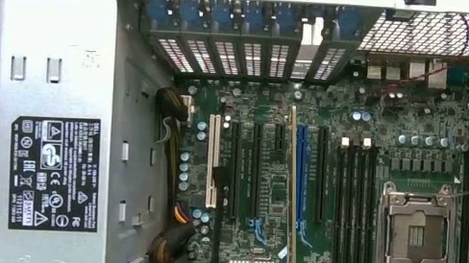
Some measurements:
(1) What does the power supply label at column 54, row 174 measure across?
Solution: about 0.050 m
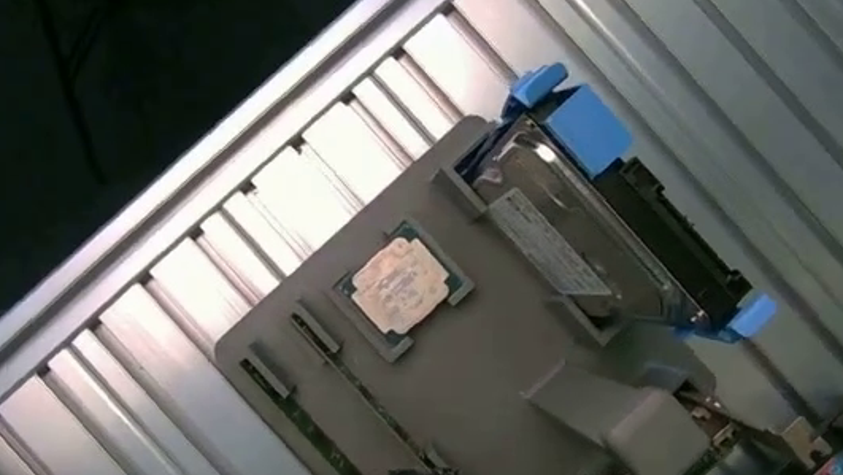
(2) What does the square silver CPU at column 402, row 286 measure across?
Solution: about 0.049 m
